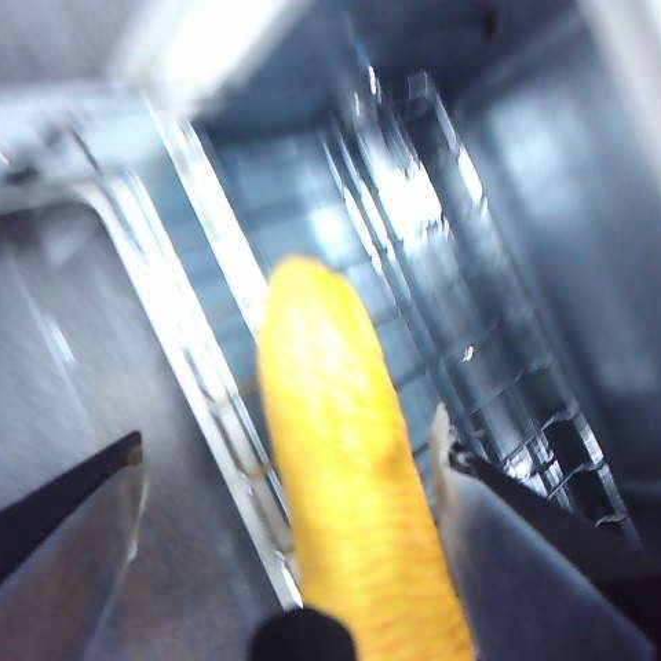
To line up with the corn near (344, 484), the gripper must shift right.
